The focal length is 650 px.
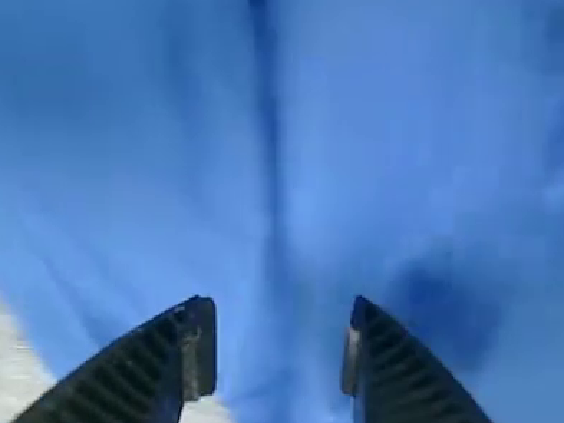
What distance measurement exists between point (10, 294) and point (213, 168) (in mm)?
74

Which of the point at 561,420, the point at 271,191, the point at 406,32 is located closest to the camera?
the point at 406,32

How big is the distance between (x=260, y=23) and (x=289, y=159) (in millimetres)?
33

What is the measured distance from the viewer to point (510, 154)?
0.500 ft

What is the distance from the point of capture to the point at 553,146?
0.495 feet

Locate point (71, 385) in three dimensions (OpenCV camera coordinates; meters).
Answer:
(-0.033, 0.027, 0.099)

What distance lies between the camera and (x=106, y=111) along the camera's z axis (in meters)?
0.152

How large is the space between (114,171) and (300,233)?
0.050 meters

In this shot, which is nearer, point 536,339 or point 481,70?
point 481,70

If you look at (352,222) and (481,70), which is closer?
(481,70)

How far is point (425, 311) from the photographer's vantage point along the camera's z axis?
0.577 ft

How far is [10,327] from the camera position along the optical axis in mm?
190

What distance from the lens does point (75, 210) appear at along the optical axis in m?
0.167

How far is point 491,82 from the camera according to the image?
144 millimetres

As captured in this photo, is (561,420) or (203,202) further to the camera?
(561,420)

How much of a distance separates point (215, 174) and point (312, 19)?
0.145 feet

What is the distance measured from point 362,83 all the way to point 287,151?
24 millimetres

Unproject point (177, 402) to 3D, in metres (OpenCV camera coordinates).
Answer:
(-0.019, 0.035, 0.118)

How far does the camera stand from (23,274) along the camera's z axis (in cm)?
17.9

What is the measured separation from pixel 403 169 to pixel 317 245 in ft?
0.099

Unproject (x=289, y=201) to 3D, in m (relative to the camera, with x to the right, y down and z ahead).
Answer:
(0.002, -0.003, 0.163)

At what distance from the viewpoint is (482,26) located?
138 millimetres

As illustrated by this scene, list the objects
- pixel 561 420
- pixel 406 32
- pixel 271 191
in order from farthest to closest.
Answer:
1. pixel 561 420
2. pixel 271 191
3. pixel 406 32
